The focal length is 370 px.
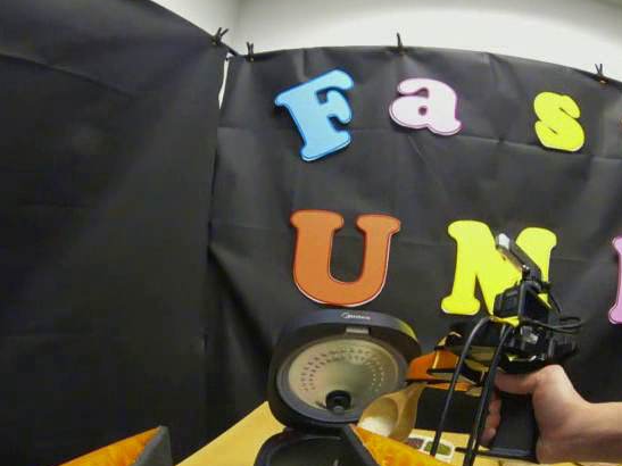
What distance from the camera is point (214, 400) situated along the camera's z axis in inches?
39.86

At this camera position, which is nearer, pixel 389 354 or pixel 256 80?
pixel 389 354

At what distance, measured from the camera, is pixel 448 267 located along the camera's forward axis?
94.5 cm

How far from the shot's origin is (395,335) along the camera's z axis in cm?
43.2

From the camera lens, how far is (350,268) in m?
0.998

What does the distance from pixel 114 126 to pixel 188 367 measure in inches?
31.91

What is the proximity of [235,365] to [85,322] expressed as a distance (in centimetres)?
48.3

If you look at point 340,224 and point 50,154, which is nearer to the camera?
point 50,154

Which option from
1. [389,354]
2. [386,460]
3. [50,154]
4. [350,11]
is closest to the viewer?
[386,460]

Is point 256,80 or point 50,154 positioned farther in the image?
point 256,80

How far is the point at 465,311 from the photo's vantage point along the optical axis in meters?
0.907

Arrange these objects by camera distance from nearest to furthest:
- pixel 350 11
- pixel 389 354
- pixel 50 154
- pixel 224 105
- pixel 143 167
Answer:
pixel 389 354
pixel 50 154
pixel 143 167
pixel 224 105
pixel 350 11

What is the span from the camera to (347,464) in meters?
0.122

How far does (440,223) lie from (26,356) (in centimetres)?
112.3

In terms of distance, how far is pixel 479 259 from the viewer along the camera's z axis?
0.927 meters

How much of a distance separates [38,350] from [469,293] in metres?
1.105

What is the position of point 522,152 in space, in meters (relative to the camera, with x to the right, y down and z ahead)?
(0.633, -0.289, 0.929)

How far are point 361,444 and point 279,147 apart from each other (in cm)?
107.9

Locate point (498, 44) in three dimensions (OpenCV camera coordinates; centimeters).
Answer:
(72.1, -82.4, 105.2)

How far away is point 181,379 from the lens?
3.123ft

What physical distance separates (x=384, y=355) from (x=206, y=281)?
733mm

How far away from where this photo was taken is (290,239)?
106.6cm

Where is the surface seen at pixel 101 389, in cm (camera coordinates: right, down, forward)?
(-53.6, 44.8, 73.8)
